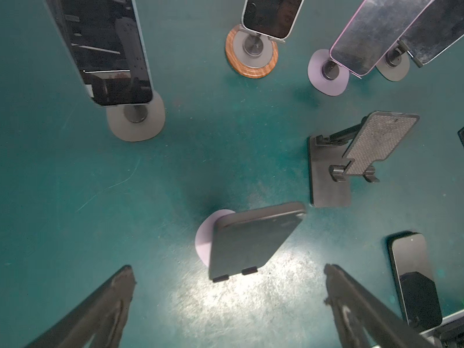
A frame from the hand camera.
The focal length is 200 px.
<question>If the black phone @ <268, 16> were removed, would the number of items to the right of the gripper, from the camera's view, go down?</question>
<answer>yes</answer>
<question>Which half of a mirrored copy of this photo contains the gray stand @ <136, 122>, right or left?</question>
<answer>right</answer>
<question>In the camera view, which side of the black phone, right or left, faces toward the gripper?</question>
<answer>left</answer>
